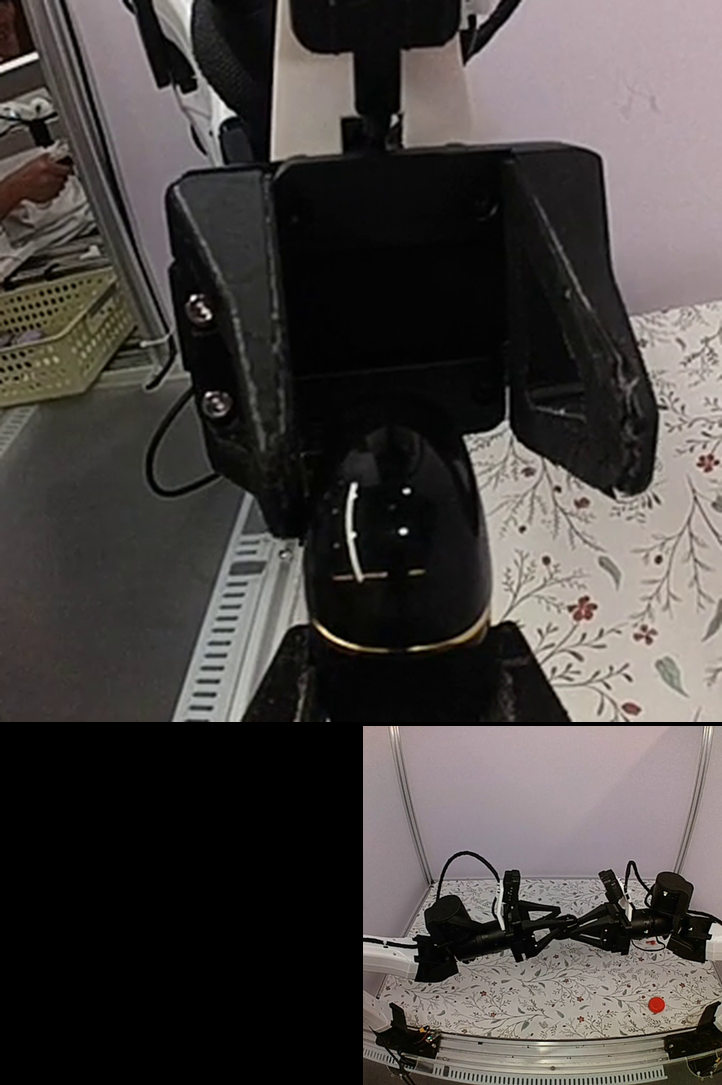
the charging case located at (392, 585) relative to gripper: left 2mm, up 26mm, back 9mm
